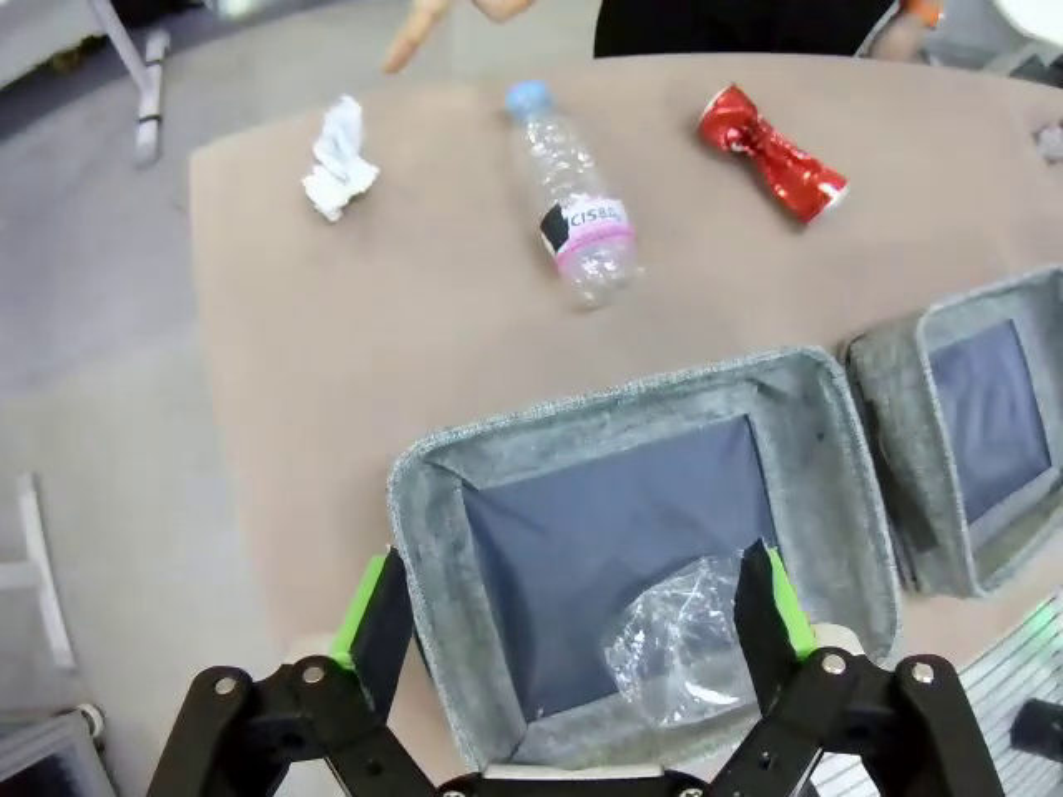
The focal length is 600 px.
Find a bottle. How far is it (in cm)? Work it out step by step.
Pixel: (585, 224)
Opposite edges: (535, 206), (598, 175)
Apparent size = sqrt((598 - 535)^2 + (206 - 175)^2) = 70 px
Actual size: about 4.7 cm
Distance from the camera = focal length * actual size / apparent size = 600 * 4.7 / 70 = 40.3 cm
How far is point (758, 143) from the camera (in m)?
0.415
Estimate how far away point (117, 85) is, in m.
1.300
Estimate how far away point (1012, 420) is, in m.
0.449
